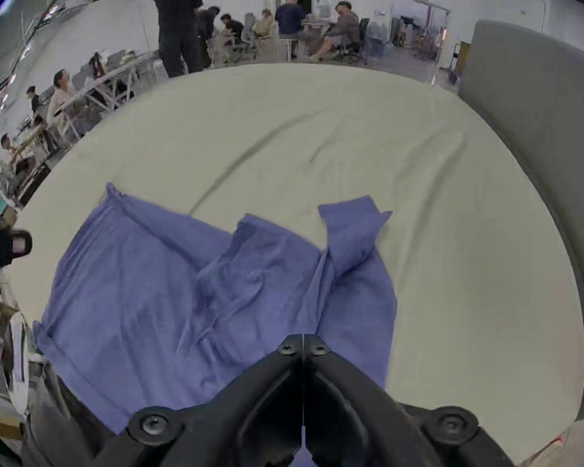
Query: The spot at [114, 269] — depth? Tell me briefly.
Result: Close to 26.0 cm.
Query: In three-dimensional space, how far apart are the spot at [114, 269] and the spot at [415, 259]? Tell me briefly.
Result: It comes to 44.4 cm.
Query: Is the spot at [438, 338] out past 40 cm from the camera? Return a boolean.
Result: False
Query: Let me know how far beyond the spot at [415, 259] the spot at [299, 56] sits along the viewing direction. Tell me briefly.
Result: Roughly 285.4 cm farther from the camera.
Query: Camera distance of the spot at [391, 108]? Tell me briefly.
Result: The camera is 54.0 cm from the spot at [391, 108].
Query: depth from camera for the spot at [174, 245]
Tell me briefly.
Result: 27.8 cm or so.
